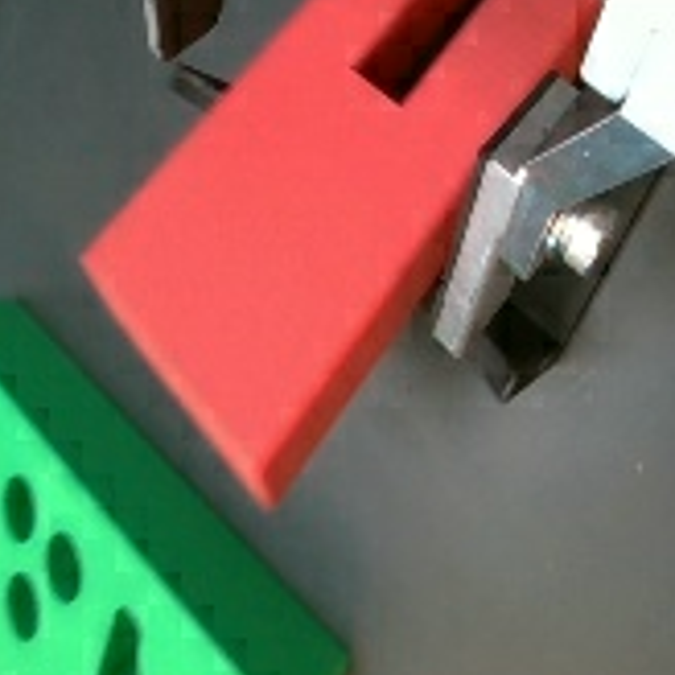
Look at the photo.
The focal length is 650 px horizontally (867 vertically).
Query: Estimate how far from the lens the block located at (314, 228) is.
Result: about 154 millimeters
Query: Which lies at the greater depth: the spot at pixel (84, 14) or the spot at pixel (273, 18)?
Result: the spot at pixel (84, 14)
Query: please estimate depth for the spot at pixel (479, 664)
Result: about 236 millimeters
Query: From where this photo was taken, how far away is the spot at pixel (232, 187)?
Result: about 159 millimeters
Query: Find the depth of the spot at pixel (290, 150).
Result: about 162 millimeters
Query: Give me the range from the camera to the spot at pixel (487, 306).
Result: about 137 millimeters
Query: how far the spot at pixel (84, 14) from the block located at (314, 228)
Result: about 222 millimeters
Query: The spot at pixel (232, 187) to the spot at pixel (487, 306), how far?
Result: about 65 millimeters
